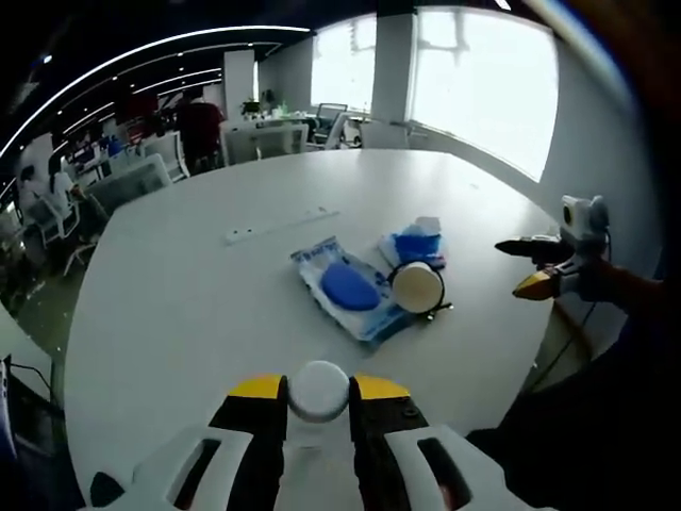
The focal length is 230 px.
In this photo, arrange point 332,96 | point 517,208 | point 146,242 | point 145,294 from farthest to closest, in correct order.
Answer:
point 332,96 > point 517,208 > point 146,242 > point 145,294

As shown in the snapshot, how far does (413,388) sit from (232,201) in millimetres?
672

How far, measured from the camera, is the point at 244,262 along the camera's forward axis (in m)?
0.443

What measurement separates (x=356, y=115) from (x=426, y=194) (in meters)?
3.202

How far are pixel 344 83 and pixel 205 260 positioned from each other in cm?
414.4

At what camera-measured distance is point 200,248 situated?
47.8 centimetres

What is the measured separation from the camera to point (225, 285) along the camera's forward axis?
0.399 metres

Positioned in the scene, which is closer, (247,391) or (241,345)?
(247,391)

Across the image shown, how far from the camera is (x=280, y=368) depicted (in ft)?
0.963

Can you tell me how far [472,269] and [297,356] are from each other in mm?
411

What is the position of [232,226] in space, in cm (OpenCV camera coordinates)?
(-25.1, -11.3, 53.7)

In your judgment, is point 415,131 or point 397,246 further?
point 415,131

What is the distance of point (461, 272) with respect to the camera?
1.410ft

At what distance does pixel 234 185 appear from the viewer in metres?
0.725

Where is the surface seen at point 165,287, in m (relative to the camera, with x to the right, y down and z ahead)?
(-0.353, 0.038, 0.391)

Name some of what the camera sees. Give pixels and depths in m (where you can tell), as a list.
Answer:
- clear water bottle [319,397]
- big white round table [192,309]: 0.357 m
- flat white strip [279,226]: 0.533 m
- cup [417,285]: 0.322 m

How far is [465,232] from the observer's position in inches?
21.22

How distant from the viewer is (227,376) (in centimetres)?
27.9
